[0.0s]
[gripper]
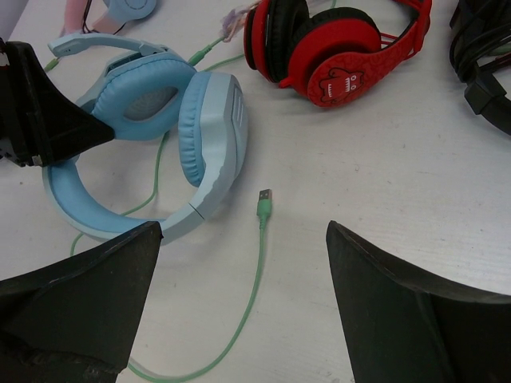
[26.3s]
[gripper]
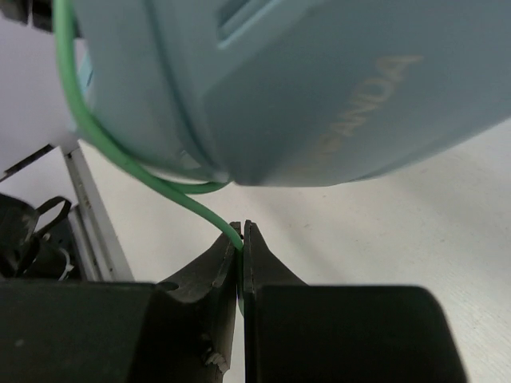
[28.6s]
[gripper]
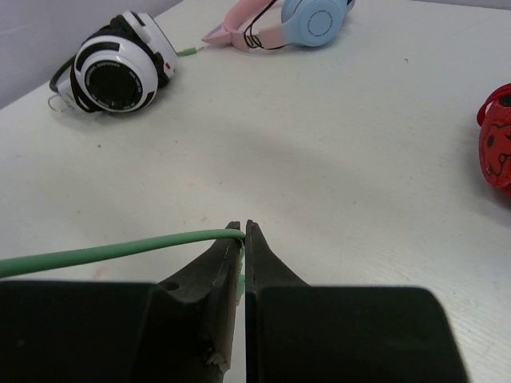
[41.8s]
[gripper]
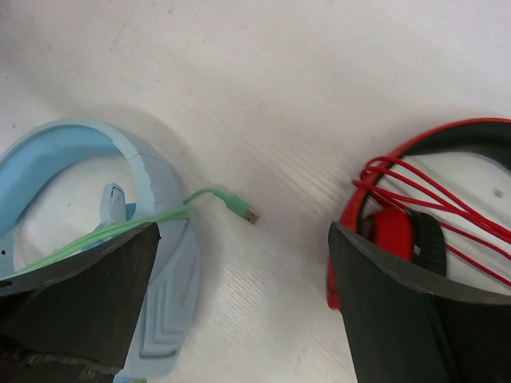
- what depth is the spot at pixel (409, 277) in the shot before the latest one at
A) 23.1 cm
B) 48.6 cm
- A
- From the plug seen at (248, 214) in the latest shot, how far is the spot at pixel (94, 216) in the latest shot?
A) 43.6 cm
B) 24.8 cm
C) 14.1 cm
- C
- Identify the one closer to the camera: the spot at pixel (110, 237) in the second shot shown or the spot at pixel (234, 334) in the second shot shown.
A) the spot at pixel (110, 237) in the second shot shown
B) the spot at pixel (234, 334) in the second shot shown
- B
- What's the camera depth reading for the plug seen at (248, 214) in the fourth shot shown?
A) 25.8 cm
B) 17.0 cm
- A
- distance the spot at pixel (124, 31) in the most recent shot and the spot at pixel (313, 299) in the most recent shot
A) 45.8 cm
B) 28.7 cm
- B
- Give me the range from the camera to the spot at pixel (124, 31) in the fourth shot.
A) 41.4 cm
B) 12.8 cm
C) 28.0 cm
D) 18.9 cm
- C
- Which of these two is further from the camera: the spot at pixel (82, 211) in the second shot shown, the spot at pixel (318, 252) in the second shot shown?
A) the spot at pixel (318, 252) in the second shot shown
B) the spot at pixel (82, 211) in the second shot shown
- B
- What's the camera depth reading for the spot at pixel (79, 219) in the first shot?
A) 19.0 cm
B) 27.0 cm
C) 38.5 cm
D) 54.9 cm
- B
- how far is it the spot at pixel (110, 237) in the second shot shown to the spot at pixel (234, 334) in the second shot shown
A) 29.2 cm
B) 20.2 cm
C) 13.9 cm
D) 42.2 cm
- D
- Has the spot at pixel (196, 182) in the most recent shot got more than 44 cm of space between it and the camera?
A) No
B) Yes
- A
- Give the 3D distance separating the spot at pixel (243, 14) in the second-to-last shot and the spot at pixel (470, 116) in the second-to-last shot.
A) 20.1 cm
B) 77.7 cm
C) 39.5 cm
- C
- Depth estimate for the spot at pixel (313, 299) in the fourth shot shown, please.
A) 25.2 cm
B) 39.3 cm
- A
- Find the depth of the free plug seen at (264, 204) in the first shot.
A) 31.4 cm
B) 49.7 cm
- A
